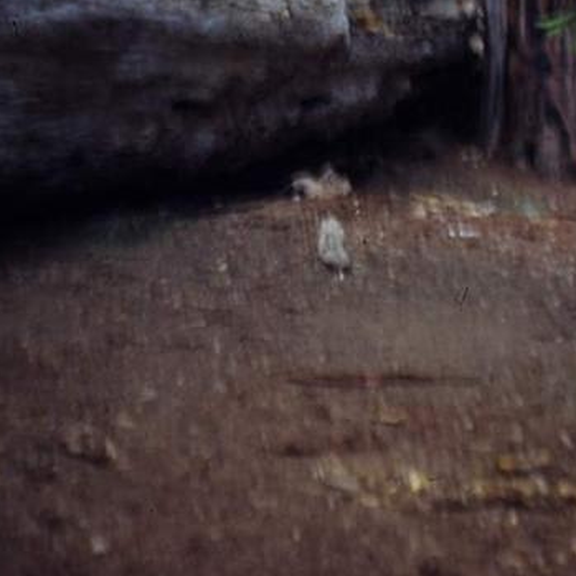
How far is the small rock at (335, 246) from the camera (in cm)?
614.5
